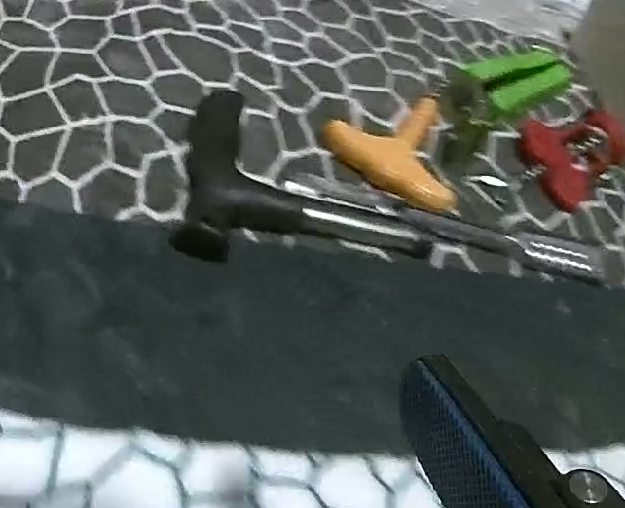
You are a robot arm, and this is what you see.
The surface at x=562, y=448 is less than 10 centimetres from camera, true? Yes or no?
=> No
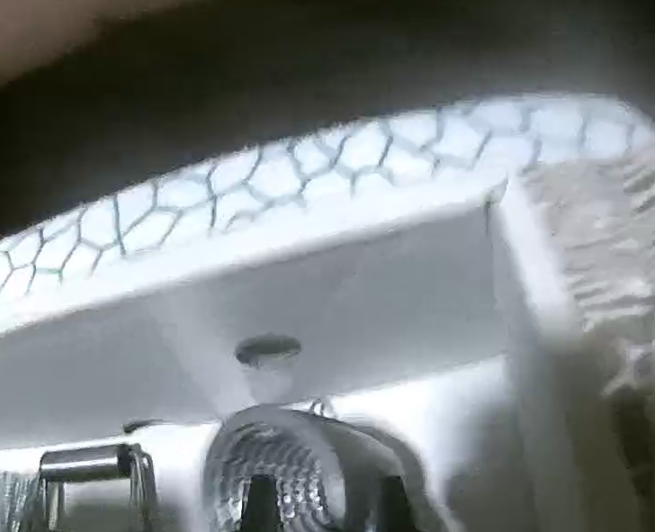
The surface at x=266, y=166 is less than 40 centimetres from camera, true? Yes or no?
=> Yes
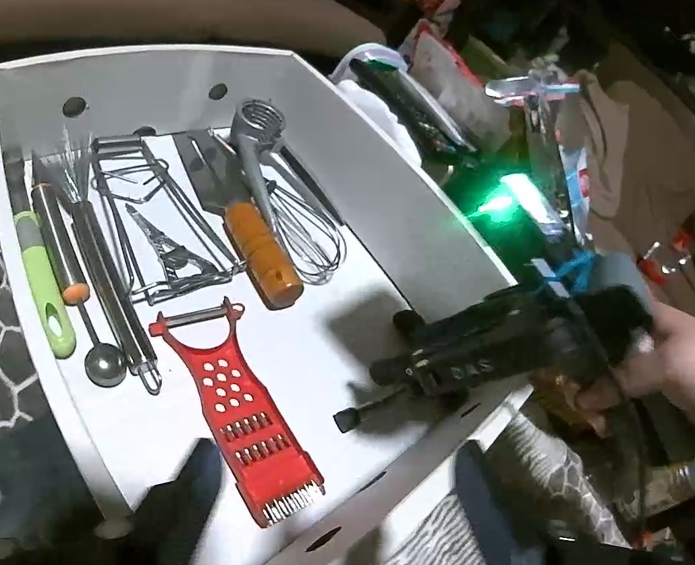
The surface at x=137, y=495 is less than 10 centimetres from camera, true? Yes or no?
=> No
